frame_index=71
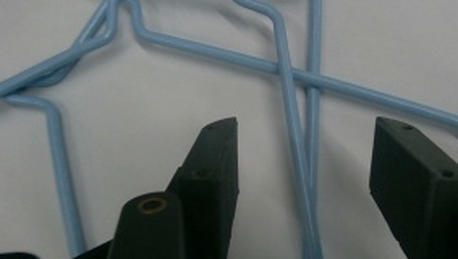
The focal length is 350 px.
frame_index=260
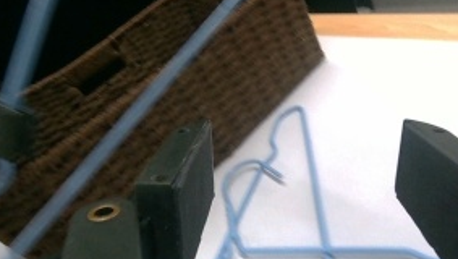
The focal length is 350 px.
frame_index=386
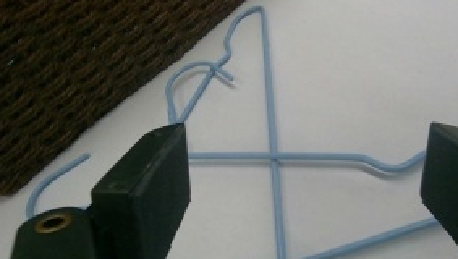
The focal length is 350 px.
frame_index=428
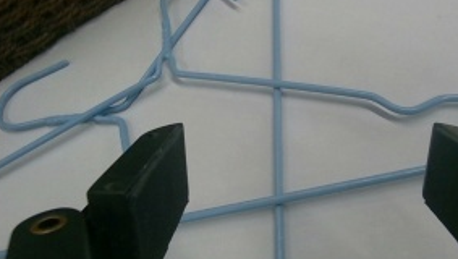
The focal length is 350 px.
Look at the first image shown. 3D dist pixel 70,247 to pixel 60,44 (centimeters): 8.0
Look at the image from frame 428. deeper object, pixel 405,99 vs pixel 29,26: pixel 29,26
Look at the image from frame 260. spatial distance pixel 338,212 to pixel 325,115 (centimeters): 12.6
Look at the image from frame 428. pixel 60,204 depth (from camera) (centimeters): 21.2
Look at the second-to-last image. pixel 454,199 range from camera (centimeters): 8.1
